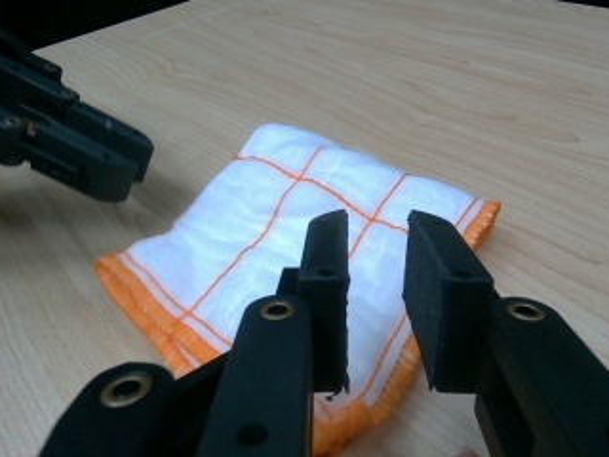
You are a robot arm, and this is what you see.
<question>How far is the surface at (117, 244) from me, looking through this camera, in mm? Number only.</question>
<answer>230</answer>
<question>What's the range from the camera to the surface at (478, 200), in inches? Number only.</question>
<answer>7.1</answer>
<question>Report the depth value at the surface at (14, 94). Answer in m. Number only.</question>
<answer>0.200</answer>
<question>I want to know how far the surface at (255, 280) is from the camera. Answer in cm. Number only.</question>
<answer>17.5</answer>
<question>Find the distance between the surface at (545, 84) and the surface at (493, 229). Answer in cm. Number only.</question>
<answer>17.2</answer>
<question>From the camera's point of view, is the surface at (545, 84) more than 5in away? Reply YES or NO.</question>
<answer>YES</answer>
